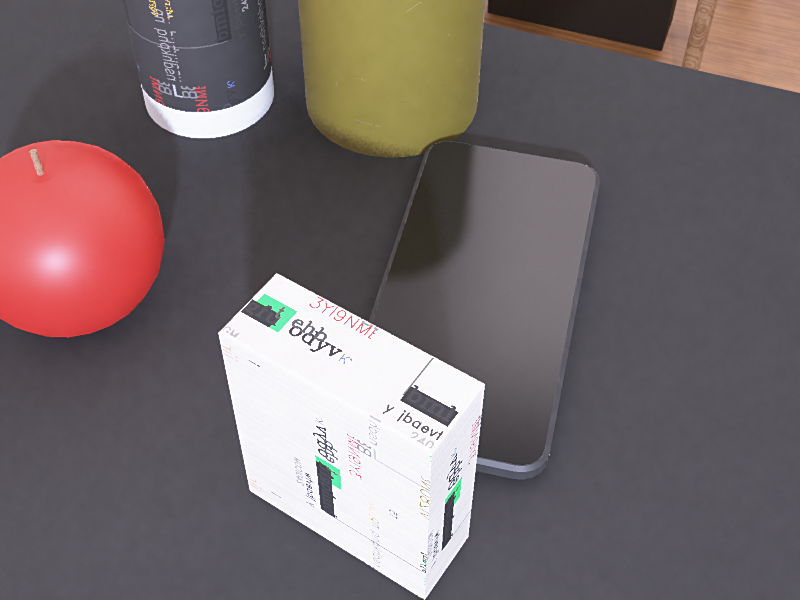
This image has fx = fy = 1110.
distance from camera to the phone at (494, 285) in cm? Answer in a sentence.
In camera coordinates, the phone at (494, 285) has a depth of 43.3 cm.

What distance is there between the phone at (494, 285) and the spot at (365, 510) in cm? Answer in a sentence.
The distance separating the phone at (494, 285) and the spot at (365, 510) is roughly 12.7 cm.

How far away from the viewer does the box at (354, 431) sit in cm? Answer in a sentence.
The distance between the lens and the box at (354, 431) is 30.7 cm.

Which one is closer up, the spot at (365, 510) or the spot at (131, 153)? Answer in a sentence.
Looking at the spot at (365, 510) and the spot at (131, 153), what sits nearer the lens is the spot at (365, 510).

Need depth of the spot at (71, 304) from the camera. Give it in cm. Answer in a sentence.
The spot at (71, 304) sits 38.8 cm from the camera.

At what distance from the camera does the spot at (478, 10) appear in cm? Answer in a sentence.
As far as I can tell, the spot at (478, 10) is 45.8 cm from the camera.

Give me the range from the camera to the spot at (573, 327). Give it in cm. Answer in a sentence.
Relative to the camera, the spot at (573, 327) sits at a depth of 43.1 cm.

